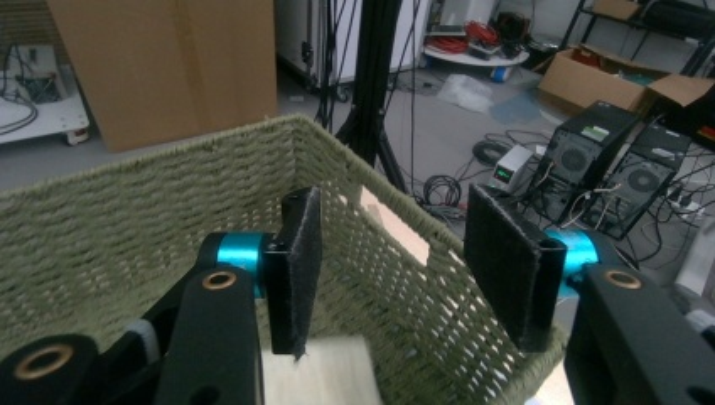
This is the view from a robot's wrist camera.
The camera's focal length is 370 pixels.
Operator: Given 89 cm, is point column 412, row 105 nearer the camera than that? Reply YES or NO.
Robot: NO
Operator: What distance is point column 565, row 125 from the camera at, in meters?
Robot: 1.28 m
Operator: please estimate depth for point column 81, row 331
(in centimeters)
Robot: 27 cm
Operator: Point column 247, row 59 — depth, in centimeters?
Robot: 157 cm
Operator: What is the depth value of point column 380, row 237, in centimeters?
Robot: 28 cm
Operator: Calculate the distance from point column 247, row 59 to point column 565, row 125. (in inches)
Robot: 51 in
